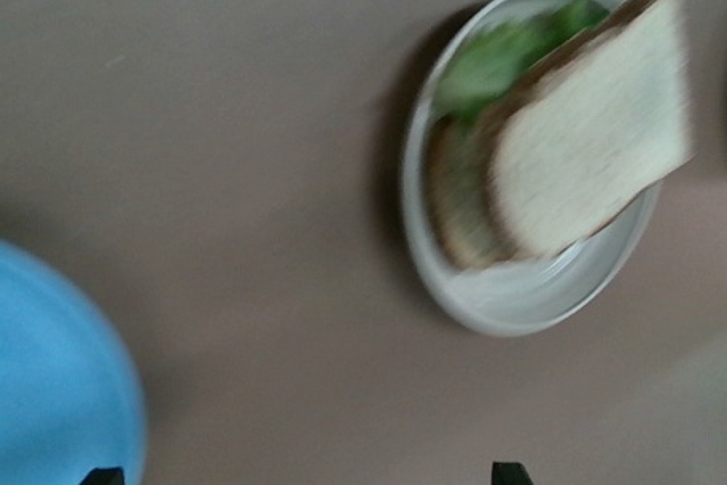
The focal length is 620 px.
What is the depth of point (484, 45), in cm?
31.9
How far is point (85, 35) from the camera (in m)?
0.24
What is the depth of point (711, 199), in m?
0.48
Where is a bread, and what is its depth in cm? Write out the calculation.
Pixel: (589, 129)
Edges: (435, 229), (685, 68)
Size in the image = √((685 - 435)² + (229 - 68)²) = 297 px
Actual size ≈ 15.9 cm
Distance from the camera = focal length · actual size / size in the image = 620 · 15.9 / 297 = 33.2 cm
